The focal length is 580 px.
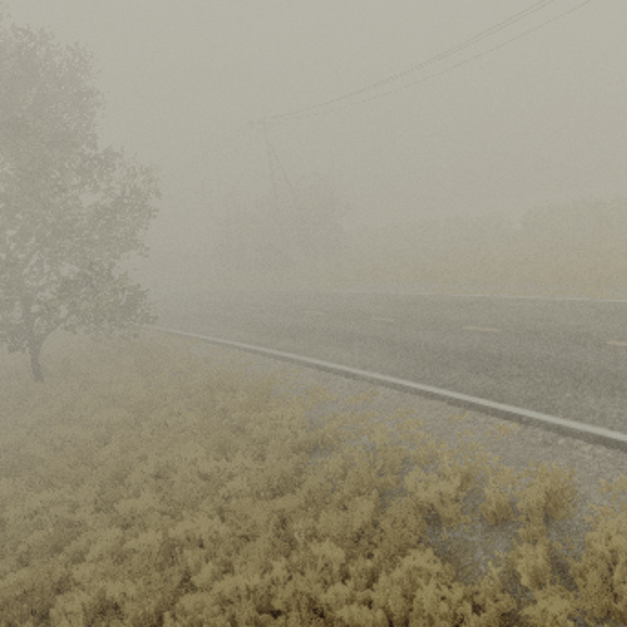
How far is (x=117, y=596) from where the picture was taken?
30.2ft

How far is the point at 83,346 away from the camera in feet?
105

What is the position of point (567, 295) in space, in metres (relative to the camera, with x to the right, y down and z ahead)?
(8.74, -0.62, 19.16)

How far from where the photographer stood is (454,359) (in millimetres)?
15250

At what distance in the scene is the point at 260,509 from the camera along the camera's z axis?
1083cm

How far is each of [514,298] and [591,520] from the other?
12.7 metres

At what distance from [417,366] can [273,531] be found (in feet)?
21.9

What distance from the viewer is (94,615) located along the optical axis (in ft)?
32.4

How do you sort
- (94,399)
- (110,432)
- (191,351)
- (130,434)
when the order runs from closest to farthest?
(130,434), (110,432), (94,399), (191,351)

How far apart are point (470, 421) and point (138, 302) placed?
20043mm

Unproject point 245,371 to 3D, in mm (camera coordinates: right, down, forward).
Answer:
(-2101, 1820, 20244)

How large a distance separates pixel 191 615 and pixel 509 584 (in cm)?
424

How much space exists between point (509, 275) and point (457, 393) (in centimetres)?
1252

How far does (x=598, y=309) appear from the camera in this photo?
52.8 ft

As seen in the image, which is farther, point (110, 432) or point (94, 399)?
point (94, 399)

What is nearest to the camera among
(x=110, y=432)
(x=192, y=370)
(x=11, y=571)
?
(x=11, y=571)

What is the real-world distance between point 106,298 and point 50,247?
371 centimetres

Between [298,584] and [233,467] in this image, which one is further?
[233,467]

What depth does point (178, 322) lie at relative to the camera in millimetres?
32692

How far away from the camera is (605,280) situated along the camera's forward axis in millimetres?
19463

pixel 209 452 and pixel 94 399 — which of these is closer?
pixel 209 452

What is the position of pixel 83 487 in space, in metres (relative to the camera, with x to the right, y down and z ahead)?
(-4.79, 3.59, 13.93)

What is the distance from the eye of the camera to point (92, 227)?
2347 cm
